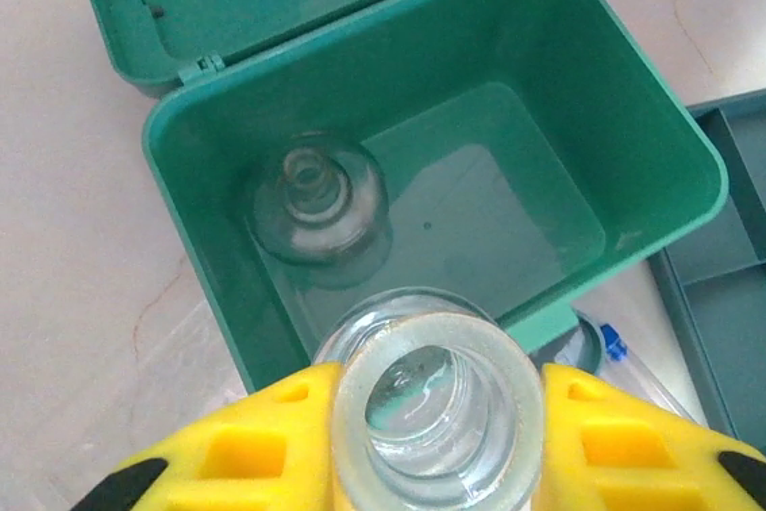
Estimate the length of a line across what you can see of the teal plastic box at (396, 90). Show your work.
Physical span ≈ 21.6 cm
Opposite edges: (157, 179), (610, 11)
Span in pixels = sqrt((610 - 157)^2 + (179 - 11)^2) = 483 px
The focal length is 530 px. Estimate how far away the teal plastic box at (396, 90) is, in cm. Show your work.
Depth = focal length * physical span / span in pixels = 530 * 21.6 / 483 = 23.7 cm
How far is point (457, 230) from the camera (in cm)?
34.0
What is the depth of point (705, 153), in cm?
23.4
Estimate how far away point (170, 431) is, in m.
0.298
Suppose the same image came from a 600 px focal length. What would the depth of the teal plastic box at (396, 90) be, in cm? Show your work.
Depth = focal length * physical span / span in pixels = 600 * 21.6 / 483 = 26.8 cm
